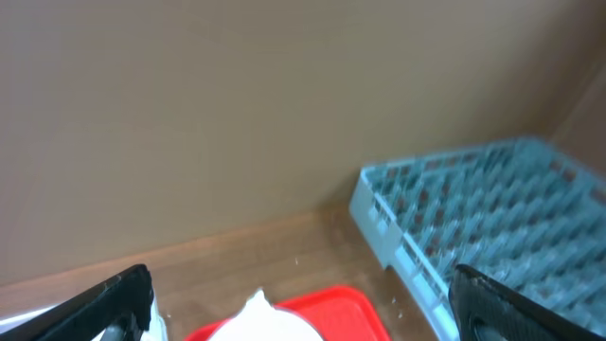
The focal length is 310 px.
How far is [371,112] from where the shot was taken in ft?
1.76

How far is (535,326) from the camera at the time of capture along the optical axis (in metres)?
0.06

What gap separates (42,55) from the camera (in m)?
0.31

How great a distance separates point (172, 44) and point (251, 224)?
0.37m

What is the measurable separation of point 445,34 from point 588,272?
0.50 meters

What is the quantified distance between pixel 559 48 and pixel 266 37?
609 mm

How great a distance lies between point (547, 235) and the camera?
59.3cm

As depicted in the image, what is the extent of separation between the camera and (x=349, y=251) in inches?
22.88

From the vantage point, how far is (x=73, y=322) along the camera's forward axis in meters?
0.06

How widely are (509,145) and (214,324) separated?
2.402 ft

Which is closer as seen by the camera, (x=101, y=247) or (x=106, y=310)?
(x=106, y=310)

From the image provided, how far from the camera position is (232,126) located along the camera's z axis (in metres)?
0.45

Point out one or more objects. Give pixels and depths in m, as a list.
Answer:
- napkin (265, 317): 0.458 m

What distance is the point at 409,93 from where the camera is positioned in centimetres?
54.0

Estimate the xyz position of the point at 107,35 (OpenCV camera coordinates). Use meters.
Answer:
(-0.209, -0.145, 0.324)

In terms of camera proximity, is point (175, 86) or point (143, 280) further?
point (175, 86)

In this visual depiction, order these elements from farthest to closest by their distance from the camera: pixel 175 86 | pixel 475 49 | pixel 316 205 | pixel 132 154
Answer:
pixel 316 205 > pixel 475 49 > pixel 132 154 > pixel 175 86

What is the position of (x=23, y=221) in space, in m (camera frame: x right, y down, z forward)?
(-0.395, 0.070, 0.428)
